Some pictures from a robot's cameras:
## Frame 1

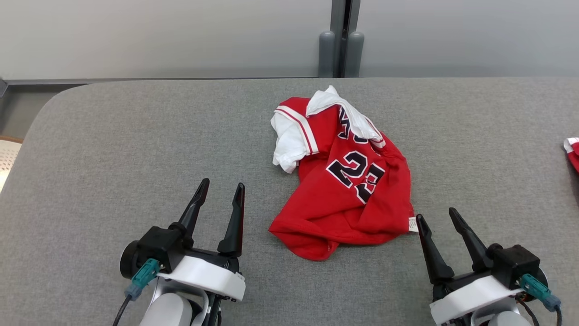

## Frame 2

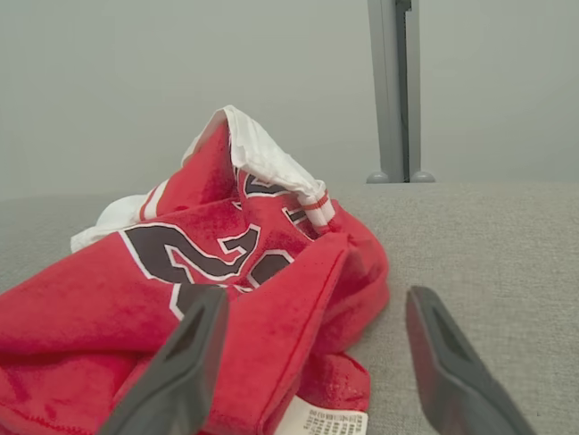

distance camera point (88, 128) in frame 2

88.8 cm

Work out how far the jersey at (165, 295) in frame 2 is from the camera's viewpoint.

19.4 cm

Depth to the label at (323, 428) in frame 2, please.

15.5 cm

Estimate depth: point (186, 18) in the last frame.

71.6 cm

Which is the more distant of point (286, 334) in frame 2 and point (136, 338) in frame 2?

point (136, 338) in frame 2

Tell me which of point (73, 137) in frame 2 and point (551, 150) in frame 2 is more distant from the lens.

point (73, 137) in frame 2

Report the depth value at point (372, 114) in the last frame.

69.3 cm

